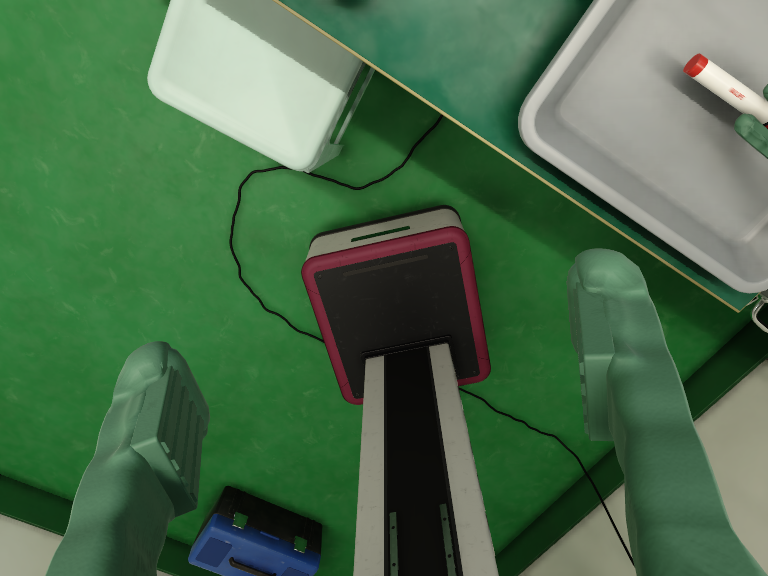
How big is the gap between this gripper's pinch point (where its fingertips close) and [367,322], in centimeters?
103.6

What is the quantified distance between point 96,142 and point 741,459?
5.993 feet

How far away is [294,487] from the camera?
1739mm

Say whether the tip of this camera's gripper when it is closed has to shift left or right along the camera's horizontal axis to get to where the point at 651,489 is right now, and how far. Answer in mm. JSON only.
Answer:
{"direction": "right", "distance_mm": 38}

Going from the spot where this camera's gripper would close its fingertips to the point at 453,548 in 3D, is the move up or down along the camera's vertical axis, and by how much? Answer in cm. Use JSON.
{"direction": "down", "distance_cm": 35.6}

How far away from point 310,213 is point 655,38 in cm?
96.0

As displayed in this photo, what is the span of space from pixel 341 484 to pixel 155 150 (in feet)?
3.999

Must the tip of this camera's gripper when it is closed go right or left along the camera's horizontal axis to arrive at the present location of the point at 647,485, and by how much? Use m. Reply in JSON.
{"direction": "right", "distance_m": 0.038}

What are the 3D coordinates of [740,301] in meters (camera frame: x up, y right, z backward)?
(-0.016, 0.411, -0.571)

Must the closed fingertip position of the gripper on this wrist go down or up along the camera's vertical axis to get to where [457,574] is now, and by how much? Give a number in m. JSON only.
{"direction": "down", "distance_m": 0.373}

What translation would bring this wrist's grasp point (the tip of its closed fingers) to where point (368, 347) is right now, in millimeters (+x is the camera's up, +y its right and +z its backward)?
(-129, -35, -1064)

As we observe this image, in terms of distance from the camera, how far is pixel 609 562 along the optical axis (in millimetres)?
1476

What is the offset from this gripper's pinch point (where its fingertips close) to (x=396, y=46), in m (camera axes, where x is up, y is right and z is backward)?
(0.236, 0.014, -0.320)

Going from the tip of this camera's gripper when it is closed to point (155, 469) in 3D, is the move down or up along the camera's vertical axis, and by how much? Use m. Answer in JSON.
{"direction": "down", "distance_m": 0.023}

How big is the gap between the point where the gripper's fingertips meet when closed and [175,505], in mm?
61

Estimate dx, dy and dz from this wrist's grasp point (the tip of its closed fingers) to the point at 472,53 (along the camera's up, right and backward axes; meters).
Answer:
(0.231, 0.084, -0.322)

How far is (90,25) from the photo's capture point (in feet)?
3.643

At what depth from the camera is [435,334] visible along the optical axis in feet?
3.880

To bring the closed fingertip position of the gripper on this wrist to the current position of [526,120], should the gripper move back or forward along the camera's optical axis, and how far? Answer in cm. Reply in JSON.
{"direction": "forward", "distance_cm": 30.8}

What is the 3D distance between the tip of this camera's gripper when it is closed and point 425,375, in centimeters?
96.4
